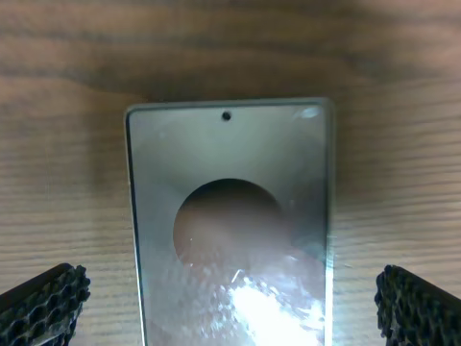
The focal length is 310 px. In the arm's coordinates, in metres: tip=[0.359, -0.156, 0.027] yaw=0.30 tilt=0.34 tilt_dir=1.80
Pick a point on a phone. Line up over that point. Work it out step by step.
Phone: pixel (230, 211)
Where the gripper would land: (227, 255)
Offset right in the picture ≈ 0.001 m
Offset up in the picture ≈ 0.016 m
Picture right, in the arm's axes = (cos(yaw), sin(yaw)) = (cos(0.30), sin(0.30)) = (0.955, 0.296)
Picture up, in the arm's axes = (-sin(yaw), cos(yaw)) = (-0.296, 0.955)
Move = offset right × picture right + offset up × picture up = 0.001 × (0.955, 0.296) + 0.016 × (-0.296, 0.955) = (-0.004, 0.016) m
Goal = tip + move = (0.359, -0.156) + (-0.004, 0.016) = (0.355, -0.140) m
Length of the move = √((-0.004)² + 0.016²) = 0.016 m
Lined up before moving (within 0.02 m)? 0.016 < 0.02, so yes
